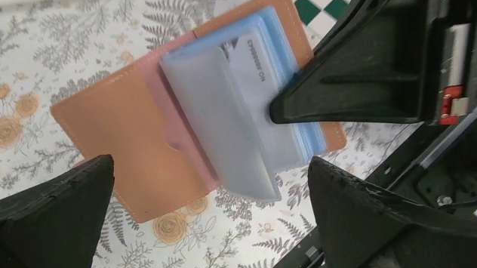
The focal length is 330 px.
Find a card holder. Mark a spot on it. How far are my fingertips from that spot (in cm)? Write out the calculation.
Where the fingertips would meet: at (208, 163), depth ≈ 14.9 cm
Card holder: at (207, 92), depth ≈ 19.2 cm
Forward = object depth − fingertip depth = 19.2 − 14.9 = 4.3 cm
Right of the fingertips ≈ -0.1 cm
Down from the fingertips ≈ -3.6 cm
Distance = √(forward² + right² + down²) = √(4.3² + (-0.1)² + (-3.6)²) = 5.6 cm
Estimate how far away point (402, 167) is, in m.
0.415
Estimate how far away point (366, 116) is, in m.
0.181
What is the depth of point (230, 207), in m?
0.393
